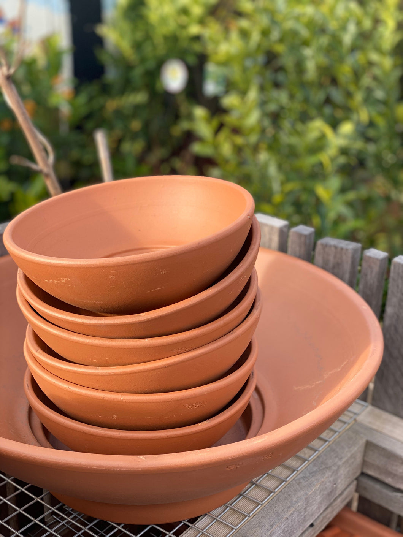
Input: How far from the bowl rim at (136,257) is the weathered wood plank at (373,278) in m?
Output: approx. 0.476 metres
Input: From this photo, how wide is the wooden stake at (103,154) in m?
Output: approx. 0.018 metres
Input: Of the weathered wood plank at (373,278) and the stack of terracotta bowl, which one is farther from the camera?
Output: the weathered wood plank
Input: Is the width of the stack of terracotta bowl above 0.4 metres?
Output: no
Input: From end to end, how long is the bowl rim at (136,257) in m?
Output: approx. 0.243 metres
Input: what depth is the bowl rim at (136,257) at
(Unit: m)
Output: approx. 0.769 metres
